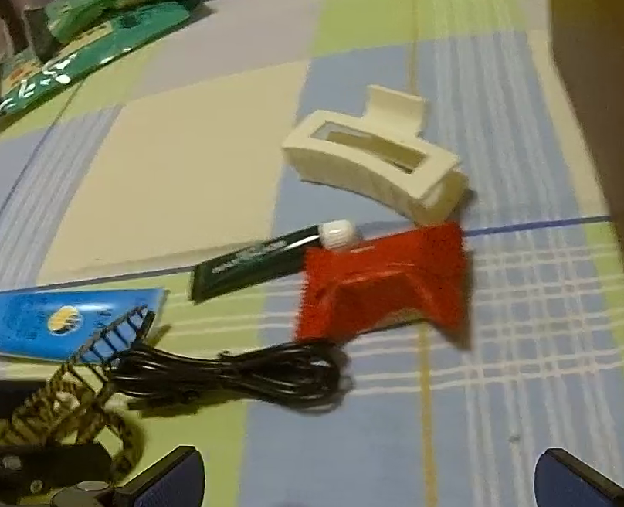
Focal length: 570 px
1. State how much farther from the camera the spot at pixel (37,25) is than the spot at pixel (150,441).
Around 11.0 inches
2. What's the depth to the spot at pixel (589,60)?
Around 8.9 inches
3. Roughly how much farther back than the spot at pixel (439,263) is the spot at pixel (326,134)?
Around 2.5 inches
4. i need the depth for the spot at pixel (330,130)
Around 11.0 inches
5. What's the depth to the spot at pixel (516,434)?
Around 7.3 inches
